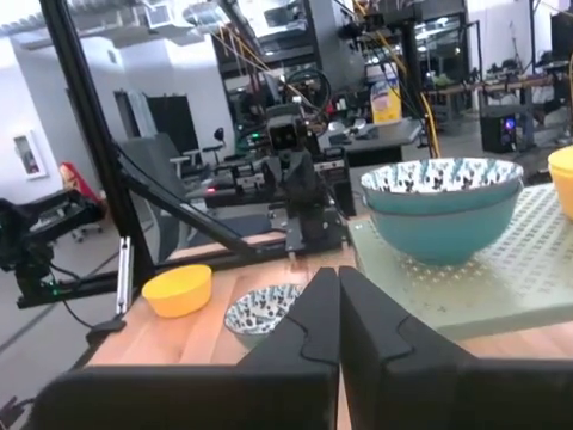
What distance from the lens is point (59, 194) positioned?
932 millimetres

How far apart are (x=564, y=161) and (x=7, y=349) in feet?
10.111

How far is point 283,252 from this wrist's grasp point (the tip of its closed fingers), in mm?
683

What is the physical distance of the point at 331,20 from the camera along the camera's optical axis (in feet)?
3.935

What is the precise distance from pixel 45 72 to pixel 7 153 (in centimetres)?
119.5

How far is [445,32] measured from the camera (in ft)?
17.729

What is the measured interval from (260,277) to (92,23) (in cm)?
589.1

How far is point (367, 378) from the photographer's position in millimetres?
74

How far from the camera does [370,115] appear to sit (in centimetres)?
152.6

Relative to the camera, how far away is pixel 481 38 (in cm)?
518.3

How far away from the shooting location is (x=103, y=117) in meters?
0.736

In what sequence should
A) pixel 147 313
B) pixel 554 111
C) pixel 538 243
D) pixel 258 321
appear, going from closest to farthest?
1. pixel 538 243
2. pixel 258 321
3. pixel 147 313
4. pixel 554 111

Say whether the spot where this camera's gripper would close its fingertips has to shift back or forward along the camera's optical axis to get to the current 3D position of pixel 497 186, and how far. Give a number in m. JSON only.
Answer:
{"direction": "forward", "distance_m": 0.136}

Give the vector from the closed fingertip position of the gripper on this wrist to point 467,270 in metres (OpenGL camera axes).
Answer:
(0.122, -0.023, -0.177)

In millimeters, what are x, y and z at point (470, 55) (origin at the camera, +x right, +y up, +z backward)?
(2613, 2254, -5364)

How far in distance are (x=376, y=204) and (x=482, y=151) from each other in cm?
524.9

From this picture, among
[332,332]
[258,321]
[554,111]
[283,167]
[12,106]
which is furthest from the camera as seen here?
[12,106]

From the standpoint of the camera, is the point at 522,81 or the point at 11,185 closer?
the point at 522,81

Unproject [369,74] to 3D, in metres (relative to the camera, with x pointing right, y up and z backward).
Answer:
(0.302, 0.508, -1.395)

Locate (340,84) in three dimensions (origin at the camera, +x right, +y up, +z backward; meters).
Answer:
(0.172, 0.411, -1.214)

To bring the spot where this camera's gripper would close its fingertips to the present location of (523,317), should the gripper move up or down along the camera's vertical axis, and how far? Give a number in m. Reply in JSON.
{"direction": "down", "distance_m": 0.041}

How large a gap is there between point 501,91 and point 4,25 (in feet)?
20.766

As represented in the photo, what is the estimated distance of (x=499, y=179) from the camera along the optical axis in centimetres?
30.2

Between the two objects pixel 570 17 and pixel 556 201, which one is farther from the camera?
pixel 570 17

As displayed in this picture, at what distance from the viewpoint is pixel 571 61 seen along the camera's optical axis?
3.589 m

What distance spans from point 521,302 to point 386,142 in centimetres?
88.4
